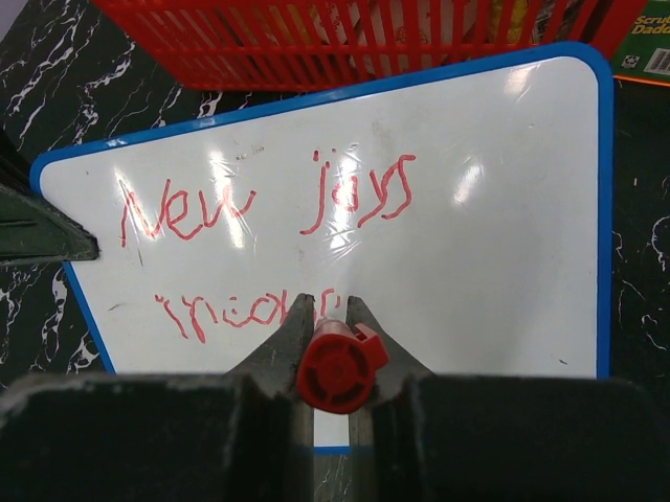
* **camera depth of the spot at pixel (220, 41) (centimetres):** 34.1
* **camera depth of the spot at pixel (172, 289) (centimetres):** 24.2
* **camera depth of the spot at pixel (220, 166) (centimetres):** 21.3
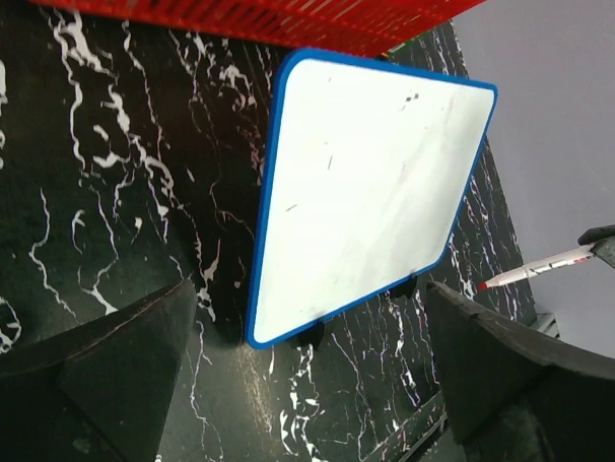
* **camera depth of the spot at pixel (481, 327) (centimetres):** 10.0
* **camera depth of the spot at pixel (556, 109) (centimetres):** 72.9
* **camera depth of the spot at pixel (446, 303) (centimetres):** 12.7
